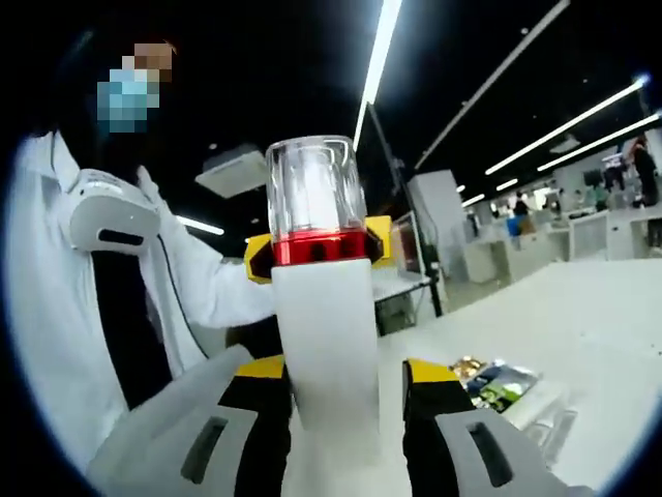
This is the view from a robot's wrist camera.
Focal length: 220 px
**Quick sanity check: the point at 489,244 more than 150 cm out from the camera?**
Yes.

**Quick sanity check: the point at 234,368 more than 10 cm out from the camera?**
Yes.

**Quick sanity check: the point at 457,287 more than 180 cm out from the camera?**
Yes.

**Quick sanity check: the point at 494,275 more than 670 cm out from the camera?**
No.

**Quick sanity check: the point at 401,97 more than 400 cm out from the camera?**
No.

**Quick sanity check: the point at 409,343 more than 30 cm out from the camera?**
Yes.

